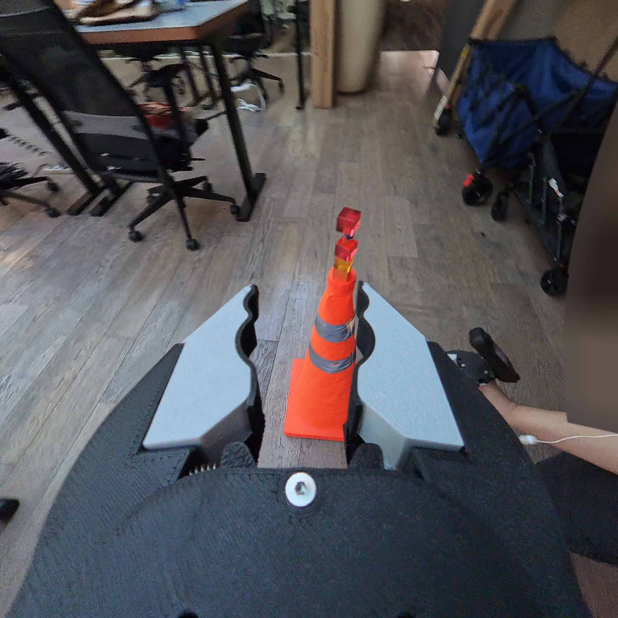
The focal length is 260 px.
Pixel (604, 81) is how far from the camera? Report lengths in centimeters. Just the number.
133.3

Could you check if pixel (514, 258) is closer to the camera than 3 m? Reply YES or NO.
YES

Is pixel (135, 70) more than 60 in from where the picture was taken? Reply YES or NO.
YES

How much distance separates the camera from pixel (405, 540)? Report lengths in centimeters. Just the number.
4.4

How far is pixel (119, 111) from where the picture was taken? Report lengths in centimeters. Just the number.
106.0

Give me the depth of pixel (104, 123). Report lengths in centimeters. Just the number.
113.2

